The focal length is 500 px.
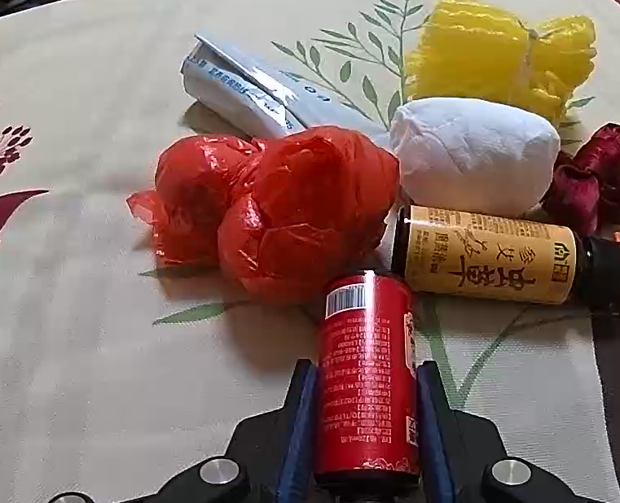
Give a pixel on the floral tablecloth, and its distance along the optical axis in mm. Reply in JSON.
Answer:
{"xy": [1, 315], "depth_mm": 146}

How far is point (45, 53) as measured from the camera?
0.893ft

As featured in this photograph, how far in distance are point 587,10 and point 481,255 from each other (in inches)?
11.02

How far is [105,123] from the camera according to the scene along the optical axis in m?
0.209

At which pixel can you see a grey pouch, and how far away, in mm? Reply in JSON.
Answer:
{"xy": [245, 87], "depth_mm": 180}

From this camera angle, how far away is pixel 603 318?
133 mm

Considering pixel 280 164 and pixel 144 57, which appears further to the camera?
pixel 144 57

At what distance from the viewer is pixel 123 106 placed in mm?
217

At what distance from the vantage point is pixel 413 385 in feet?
0.353

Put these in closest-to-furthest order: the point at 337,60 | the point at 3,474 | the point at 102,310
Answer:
the point at 3,474 < the point at 102,310 < the point at 337,60

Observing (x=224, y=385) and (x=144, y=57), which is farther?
(x=144, y=57)

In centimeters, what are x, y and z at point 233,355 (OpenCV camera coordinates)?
(-2.1, 2.8, 13.4)

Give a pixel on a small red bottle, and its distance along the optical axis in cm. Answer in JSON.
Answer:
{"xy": [367, 381], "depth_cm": 10.4}

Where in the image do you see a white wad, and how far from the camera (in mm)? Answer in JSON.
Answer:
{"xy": [476, 157], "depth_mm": 135}

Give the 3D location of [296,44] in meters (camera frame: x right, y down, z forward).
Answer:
(-0.009, -0.106, 0.244)

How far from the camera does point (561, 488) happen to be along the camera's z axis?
67 millimetres

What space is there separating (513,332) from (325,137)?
7.6cm

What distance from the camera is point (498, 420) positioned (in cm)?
11.7

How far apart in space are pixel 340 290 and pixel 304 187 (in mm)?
26

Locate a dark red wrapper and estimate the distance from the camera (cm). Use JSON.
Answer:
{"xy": [607, 177], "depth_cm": 14.9}

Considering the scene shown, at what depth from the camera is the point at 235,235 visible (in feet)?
0.412

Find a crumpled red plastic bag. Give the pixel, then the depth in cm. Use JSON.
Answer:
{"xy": [277, 209], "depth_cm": 12.0}
